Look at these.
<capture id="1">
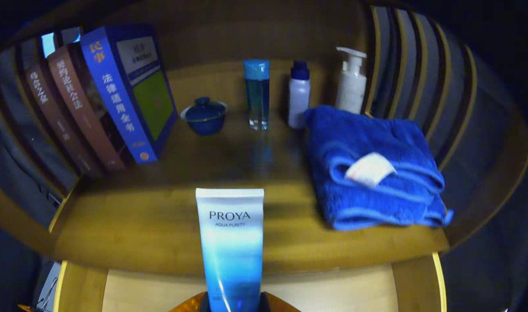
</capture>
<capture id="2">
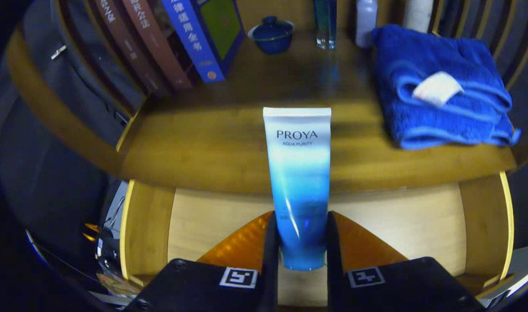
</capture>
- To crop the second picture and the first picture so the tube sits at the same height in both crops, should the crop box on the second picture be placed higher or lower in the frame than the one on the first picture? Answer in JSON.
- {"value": "higher"}
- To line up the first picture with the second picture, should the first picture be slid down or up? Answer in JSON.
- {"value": "up"}
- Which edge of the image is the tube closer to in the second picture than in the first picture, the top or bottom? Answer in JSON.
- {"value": "top"}
